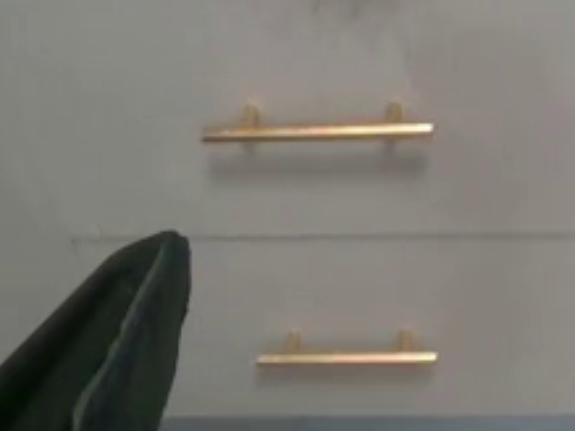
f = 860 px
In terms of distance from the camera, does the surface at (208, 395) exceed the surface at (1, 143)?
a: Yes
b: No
a
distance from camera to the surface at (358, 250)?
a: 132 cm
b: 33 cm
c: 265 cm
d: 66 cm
d
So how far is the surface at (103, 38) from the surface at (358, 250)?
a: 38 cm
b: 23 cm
b
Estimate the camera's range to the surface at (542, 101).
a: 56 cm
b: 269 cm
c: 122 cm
a
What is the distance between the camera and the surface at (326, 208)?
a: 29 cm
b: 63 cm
b
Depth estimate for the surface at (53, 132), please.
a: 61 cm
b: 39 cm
a
